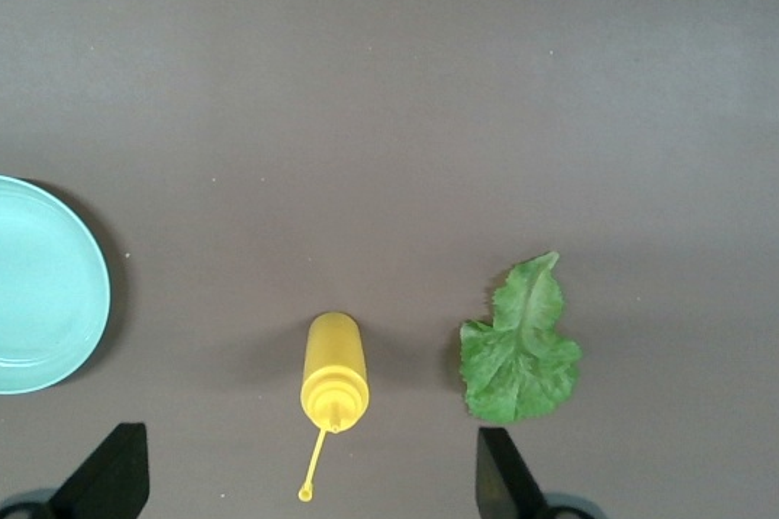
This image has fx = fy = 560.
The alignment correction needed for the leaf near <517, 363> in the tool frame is 168 mm right and 103 mm down.
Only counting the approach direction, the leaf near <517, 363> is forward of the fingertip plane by 355 mm.
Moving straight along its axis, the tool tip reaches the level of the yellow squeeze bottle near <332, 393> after 210 mm.
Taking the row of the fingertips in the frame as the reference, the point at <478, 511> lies below it.
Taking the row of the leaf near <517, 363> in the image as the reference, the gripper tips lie below it.
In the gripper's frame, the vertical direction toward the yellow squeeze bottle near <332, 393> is down.
